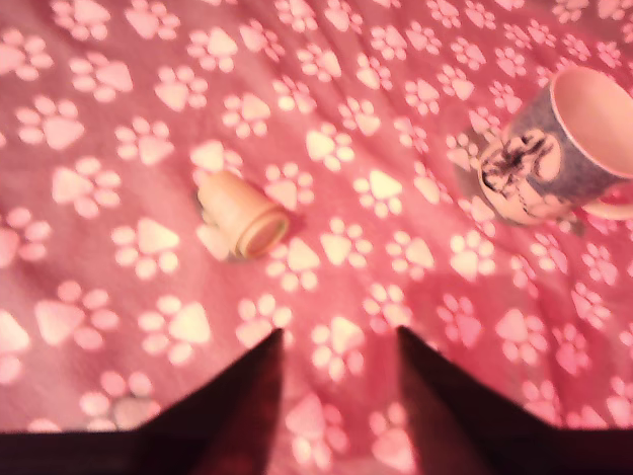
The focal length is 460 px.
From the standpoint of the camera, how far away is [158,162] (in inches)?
10.14

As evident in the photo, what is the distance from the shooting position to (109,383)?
0.675 feet

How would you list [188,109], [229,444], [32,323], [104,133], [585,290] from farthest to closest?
[585,290], [188,109], [104,133], [32,323], [229,444]

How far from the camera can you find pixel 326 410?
0.232m

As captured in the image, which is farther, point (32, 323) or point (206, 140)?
point (206, 140)

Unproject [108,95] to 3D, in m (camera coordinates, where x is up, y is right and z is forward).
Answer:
(0.081, -0.118, 0.264)

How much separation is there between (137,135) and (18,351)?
12.6cm

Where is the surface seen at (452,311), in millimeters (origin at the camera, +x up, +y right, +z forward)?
(-46, 84, 282)

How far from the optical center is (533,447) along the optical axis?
5.5cm

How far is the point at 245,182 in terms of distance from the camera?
9.88 inches

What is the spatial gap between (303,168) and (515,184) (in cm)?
14.3

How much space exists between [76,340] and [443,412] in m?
0.181

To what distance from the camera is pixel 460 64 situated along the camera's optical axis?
1.256ft

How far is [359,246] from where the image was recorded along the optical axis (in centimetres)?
28.0

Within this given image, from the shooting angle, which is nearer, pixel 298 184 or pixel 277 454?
pixel 277 454

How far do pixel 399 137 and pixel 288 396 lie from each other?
192 mm

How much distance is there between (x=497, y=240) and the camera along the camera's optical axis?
316 millimetres

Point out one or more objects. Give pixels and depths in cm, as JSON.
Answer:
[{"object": "capsule", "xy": [238, 215], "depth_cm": 23.1}, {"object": "cup", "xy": [562, 145], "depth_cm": 26.8}]
